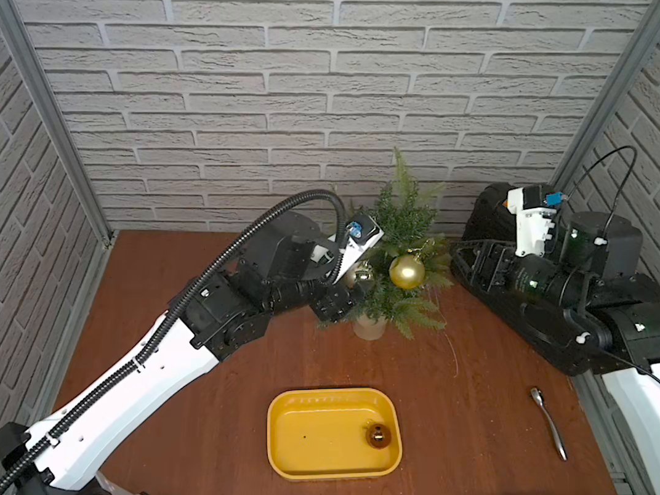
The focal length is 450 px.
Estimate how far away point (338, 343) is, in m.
1.024
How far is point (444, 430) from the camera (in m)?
0.897
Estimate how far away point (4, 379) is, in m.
0.848
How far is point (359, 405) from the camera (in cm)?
91.8
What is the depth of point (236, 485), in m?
0.827
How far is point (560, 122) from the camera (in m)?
1.017
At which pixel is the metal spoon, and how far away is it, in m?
(537, 394), 0.921 m
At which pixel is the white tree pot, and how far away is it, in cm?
(366, 330), 100.3 cm
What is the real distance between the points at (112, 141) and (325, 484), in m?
0.882
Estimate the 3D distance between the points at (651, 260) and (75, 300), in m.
1.268
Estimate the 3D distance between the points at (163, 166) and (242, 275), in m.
0.736
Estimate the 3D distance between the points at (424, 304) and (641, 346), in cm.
41.3
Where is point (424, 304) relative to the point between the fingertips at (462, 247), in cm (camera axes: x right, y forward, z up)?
-1.1, 16.1, -9.4
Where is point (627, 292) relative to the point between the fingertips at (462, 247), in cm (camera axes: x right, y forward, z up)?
10.4, -19.3, -6.1
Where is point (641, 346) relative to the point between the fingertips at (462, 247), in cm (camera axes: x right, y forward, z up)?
8.3, -24.1, -11.3
